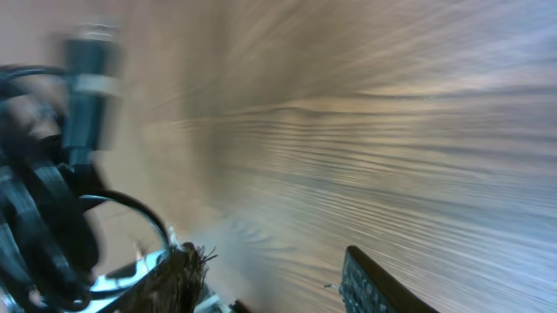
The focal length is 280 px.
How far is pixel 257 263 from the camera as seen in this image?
0.423 metres

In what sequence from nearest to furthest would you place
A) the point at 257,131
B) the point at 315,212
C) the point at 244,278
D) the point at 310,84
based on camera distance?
the point at 310,84, the point at 315,212, the point at 257,131, the point at 244,278

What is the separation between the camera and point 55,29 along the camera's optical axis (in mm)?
659

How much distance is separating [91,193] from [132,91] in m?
0.639

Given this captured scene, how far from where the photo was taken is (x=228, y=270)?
0.548 m

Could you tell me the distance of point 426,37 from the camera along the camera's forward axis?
15.3cm

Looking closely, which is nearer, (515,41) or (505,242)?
(515,41)

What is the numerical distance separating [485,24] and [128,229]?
0.949 m

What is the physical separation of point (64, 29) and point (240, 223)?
2.135 ft

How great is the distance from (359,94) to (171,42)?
0.361 m

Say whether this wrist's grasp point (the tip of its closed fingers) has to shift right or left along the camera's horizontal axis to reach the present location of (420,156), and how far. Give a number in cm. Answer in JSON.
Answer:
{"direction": "right", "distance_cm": 9.0}

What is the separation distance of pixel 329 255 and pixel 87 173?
0.225m

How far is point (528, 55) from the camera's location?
0.123 meters

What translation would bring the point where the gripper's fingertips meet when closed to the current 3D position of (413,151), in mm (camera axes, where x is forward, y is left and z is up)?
(83, -87, 37)

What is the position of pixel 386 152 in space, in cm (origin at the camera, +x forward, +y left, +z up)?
(19.4, -7.6, 0.2)

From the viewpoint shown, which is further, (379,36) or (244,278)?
(244,278)

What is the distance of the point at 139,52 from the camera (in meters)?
0.612

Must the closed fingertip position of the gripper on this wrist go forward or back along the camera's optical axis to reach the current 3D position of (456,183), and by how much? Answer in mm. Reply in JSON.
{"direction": "forward", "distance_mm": 68}

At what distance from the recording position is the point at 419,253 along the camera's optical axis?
195mm

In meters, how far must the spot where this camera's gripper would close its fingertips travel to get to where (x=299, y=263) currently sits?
0.249

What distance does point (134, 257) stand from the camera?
855 millimetres

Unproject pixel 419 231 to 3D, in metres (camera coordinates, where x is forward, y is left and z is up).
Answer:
(0.191, -0.097, -0.052)

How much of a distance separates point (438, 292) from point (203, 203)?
1.452ft

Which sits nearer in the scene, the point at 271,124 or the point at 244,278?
the point at 271,124

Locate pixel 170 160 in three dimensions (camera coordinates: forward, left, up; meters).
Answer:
(0.662, 0.249, -0.012)

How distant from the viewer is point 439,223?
0.177m

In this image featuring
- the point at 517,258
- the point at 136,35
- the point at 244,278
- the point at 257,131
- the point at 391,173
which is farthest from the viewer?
the point at 136,35
